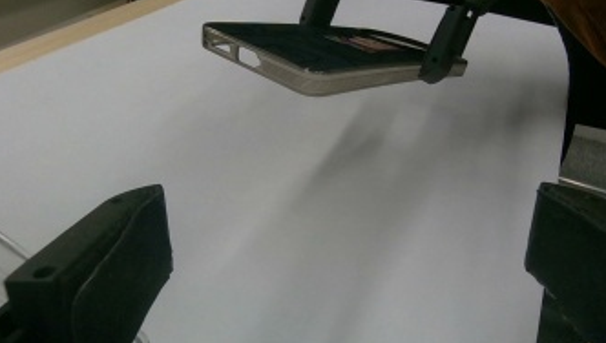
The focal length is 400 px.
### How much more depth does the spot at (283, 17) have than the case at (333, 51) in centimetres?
33.0cm

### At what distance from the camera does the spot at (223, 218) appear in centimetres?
25.8cm

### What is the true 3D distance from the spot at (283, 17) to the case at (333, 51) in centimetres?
36.2cm

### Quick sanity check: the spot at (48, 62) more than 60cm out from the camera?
No

